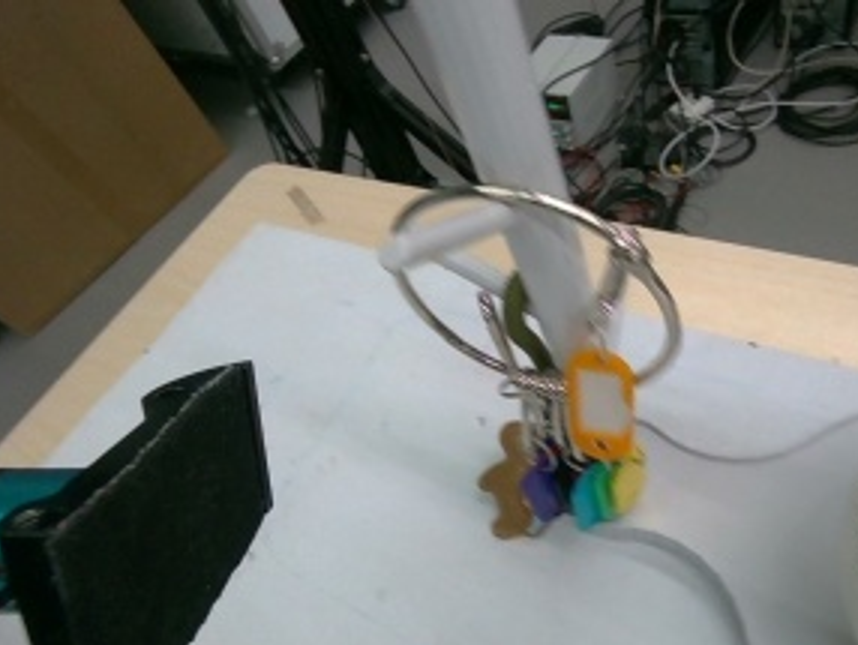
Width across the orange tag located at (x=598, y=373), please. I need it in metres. about 0.019 meters
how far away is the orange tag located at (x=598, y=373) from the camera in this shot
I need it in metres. about 0.205 meters
